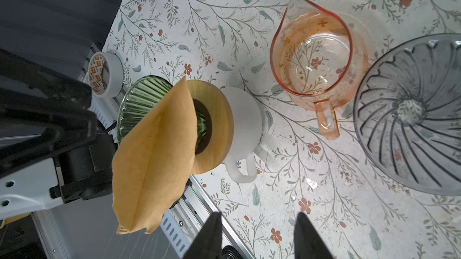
If a cover slid in from the right edge of the image, would the white mug at (244, 124) be hidden after or before the green dripper at (141, 97)?
before
A bar sliding in from the left side of the image would reach which one last, the green dripper at (141, 97) or the white mug at (244, 124)?
the white mug
